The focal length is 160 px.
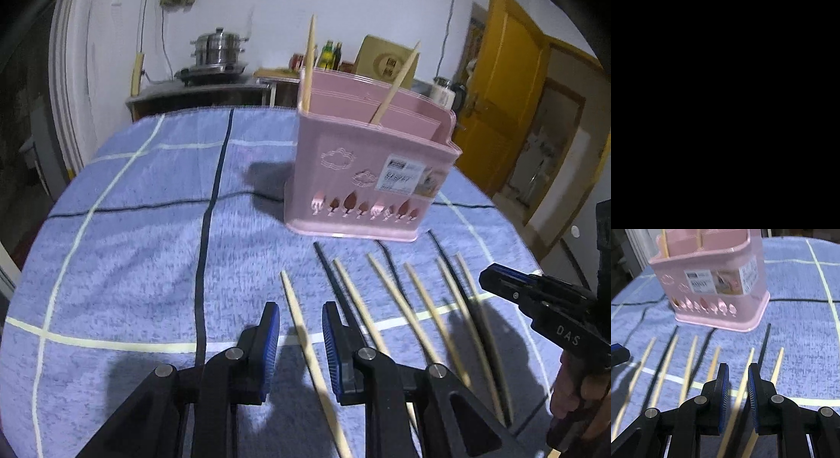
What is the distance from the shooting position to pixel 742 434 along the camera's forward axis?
13.0cm

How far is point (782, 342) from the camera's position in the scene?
0.599ft

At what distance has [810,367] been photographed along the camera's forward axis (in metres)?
0.153

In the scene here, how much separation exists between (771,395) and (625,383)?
21.2 cm

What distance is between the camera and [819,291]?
0.223 m

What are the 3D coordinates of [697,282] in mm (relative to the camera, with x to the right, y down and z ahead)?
(-35, -73, 181)

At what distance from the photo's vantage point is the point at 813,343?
0.551 feet

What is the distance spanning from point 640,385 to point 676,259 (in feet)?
0.551

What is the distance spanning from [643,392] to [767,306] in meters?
0.212

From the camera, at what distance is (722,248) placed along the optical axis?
0.175 metres

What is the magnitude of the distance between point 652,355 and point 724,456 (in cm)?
17.0

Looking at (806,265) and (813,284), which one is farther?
(806,265)

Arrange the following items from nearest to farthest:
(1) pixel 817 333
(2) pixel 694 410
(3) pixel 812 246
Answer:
(2) pixel 694 410 → (1) pixel 817 333 → (3) pixel 812 246

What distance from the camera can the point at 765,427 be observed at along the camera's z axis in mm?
68

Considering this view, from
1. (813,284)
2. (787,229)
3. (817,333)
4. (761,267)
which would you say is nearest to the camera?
(817,333)

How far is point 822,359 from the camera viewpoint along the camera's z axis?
153mm

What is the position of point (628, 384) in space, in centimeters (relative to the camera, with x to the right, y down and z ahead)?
(-14.2, 6.2, 20.0)

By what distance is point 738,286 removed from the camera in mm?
163

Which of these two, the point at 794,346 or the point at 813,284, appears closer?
the point at 794,346

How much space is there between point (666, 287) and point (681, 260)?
6.7 cm

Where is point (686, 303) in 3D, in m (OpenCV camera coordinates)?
(-0.057, -0.057, 0.227)

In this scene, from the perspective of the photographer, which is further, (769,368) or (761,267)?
(761,267)

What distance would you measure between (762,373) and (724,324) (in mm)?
90
